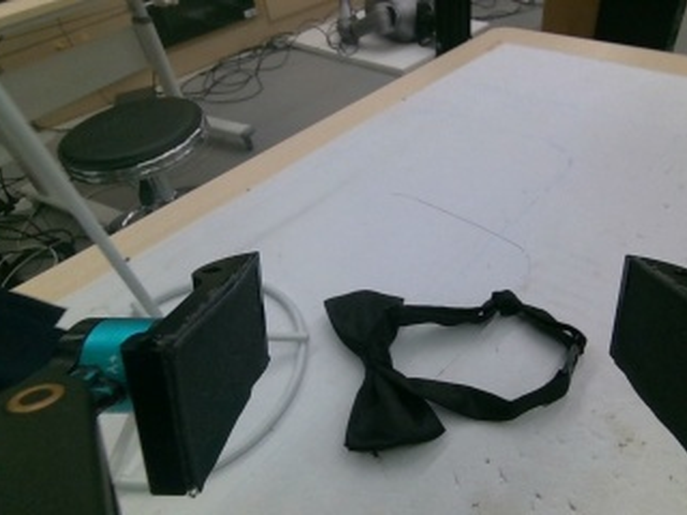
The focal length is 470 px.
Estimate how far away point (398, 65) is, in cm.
214.5
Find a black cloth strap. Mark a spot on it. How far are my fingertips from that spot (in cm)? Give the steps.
Where the fingertips would meet: pixel (433, 287), depth ≈ 11.4 cm
Black cloth strap: pixel (393, 421), depth ≈ 22.1 cm
Forward = object depth − fingertip depth = 22.1 − 11.4 = 10.7 cm
Right of the fingertips ≈ -0.9 cm
Down from the fingertips ≈ 7.0 cm
Distance = √(forward² + right² + down²) = √(10.7² + (-0.9)² + 7.0²) = 12.8 cm
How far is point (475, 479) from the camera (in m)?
0.21
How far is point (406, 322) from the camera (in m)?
0.27
